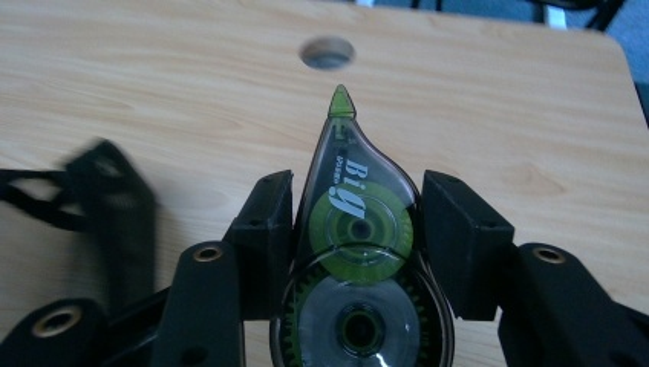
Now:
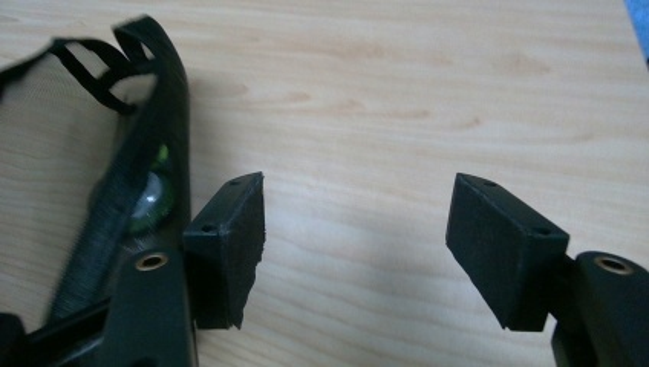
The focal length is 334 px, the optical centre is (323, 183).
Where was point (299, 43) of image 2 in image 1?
[286, 134]
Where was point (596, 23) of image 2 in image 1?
[611, 127]
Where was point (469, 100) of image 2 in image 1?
hidden
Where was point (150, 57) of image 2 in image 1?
[109, 174]
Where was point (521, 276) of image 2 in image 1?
on the gripper
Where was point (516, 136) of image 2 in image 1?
hidden
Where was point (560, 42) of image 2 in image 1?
[575, 150]
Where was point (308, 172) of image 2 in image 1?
hidden
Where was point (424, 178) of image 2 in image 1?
hidden
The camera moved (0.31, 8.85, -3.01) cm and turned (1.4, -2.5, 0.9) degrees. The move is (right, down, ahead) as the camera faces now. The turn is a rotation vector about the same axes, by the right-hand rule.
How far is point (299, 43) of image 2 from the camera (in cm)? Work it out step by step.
Match in image 1: (286, 134)
Lens distortion: small
With the camera's turn undone = (286, 134) rotated by (-1.4, 2.5, -0.9) degrees = (300, 143)
Parallax in y = 143 - 43 = 100 px
Pixels from centre = 143 - 183 = -40 px
Depth = (focal length * move down - pixels from centre * move ahead) / parallax = (334 * 8.85 - (-40) * (-3.01)) / 100 = (2955.9 - 120.4) / 100 = 2835.5 / 100 = 28.4 cm
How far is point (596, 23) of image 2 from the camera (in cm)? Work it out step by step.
Match in image 1: (611, 127)
Lens distortion: small
With the camera's turn undone = (611, 127) rotated by (-1.4, 2.5, -0.9) degrees = (635, 129)
Parallax in y = 129 - 23 = 106 px
Pixels from centre = 129 - 183 = -54 px
Depth = (focal length * move down - pixels from centre * move ahead) / parallax = (334 * 8.85 - (-54) * (-3.01)) / 106 = (2955.9 - 162.54) / 106 = 2793.36 / 106 = 26.4 cm
